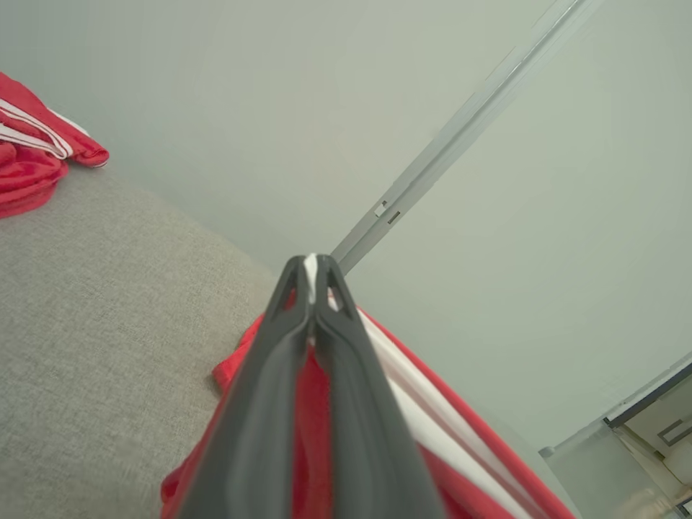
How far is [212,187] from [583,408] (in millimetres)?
1274

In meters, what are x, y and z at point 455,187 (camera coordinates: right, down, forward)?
(0.233, -0.156, 0.789)

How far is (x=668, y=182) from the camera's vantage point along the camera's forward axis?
0.85 metres

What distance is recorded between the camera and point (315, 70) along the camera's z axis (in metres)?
0.63

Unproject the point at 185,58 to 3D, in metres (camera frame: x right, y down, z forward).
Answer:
(-0.286, -0.364, 0.585)

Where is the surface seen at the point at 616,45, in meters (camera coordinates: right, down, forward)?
(0.519, -0.412, 0.703)

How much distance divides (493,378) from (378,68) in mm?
889

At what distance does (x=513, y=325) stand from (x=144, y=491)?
3.218 feet

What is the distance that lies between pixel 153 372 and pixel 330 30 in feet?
2.04

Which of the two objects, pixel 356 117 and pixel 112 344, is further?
pixel 356 117

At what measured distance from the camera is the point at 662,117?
78.1cm

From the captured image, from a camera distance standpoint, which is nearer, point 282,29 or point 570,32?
point 282,29

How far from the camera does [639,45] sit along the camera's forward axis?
70.9 cm

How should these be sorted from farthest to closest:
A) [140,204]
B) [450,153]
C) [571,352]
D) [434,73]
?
[571,352], [450,153], [434,73], [140,204]

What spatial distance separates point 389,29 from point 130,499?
723 millimetres

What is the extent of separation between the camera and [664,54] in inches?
28.45

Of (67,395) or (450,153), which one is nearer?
(67,395)

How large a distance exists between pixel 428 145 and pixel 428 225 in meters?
0.18

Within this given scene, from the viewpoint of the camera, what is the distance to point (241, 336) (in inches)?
12.04

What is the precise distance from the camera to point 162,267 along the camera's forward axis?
299 millimetres

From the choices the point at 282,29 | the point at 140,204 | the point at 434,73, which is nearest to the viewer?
the point at 140,204

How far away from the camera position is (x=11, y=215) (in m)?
0.22

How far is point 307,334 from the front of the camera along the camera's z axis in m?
0.08
